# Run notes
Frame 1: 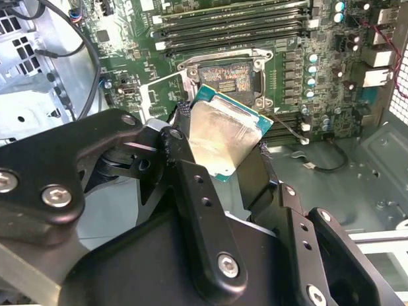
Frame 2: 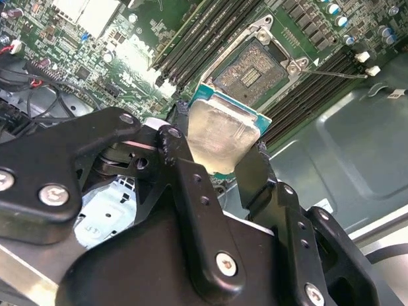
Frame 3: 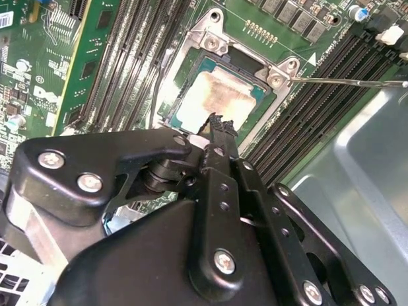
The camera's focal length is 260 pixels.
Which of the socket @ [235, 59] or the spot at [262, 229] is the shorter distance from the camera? The spot at [262, 229]
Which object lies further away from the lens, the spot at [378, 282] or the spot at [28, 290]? The spot at [28, 290]
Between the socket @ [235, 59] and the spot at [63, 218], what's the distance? 13.2 cm
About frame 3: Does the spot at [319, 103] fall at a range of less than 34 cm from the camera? Yep
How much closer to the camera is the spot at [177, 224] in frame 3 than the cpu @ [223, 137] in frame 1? 6.9 cm
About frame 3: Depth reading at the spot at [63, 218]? 6.5 cm
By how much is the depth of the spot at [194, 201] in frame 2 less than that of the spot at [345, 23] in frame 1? 18.1 cm
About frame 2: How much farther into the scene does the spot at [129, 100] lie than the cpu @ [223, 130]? 14.2 cm
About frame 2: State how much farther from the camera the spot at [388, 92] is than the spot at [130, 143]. 14.4 cm
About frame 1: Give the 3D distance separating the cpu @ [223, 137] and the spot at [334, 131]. 24.2 cm
